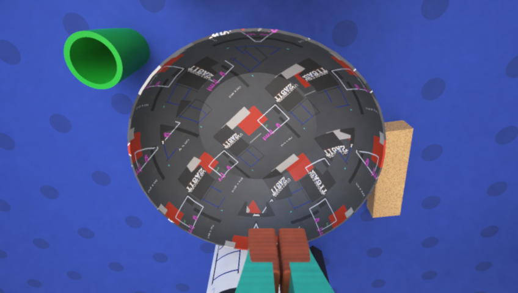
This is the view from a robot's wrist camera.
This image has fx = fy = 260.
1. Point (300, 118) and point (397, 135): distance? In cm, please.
7.2 cm
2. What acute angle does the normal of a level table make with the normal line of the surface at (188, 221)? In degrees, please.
78 deg
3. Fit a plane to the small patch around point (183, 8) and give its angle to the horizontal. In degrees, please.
0 deg
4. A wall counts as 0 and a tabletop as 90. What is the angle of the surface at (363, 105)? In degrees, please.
24 deg
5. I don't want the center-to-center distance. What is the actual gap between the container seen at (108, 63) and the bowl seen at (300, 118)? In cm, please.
1.5 cm
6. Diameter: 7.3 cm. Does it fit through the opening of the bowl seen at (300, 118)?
Yep
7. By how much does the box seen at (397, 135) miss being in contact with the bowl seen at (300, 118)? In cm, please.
2.5 cm
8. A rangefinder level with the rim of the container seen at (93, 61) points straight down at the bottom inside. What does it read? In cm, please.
4.0 cm
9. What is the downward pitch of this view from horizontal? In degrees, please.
61 deg
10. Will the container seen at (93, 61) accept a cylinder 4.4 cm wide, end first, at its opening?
Nope
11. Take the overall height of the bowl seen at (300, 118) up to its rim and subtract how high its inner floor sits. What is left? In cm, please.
4.8 cm
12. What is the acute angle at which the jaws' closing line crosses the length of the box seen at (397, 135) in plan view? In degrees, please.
80 deg
